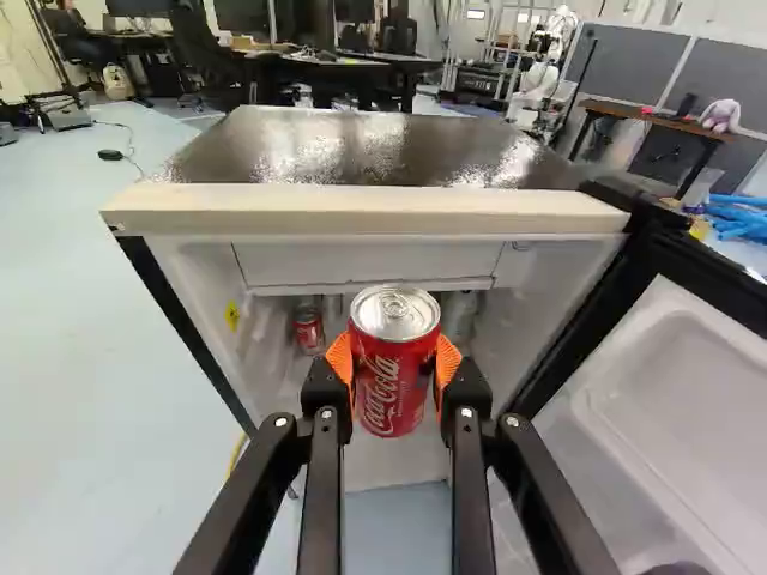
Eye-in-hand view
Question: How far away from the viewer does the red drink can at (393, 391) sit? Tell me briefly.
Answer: It's 13.7 cm away.

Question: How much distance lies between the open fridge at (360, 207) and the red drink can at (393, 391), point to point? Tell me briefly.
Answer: 15.1 cm

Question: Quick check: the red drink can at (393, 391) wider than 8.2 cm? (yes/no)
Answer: No

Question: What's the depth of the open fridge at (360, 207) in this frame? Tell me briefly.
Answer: Around 22.8 cm.

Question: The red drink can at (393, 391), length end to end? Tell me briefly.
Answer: 8.2 cm or so.

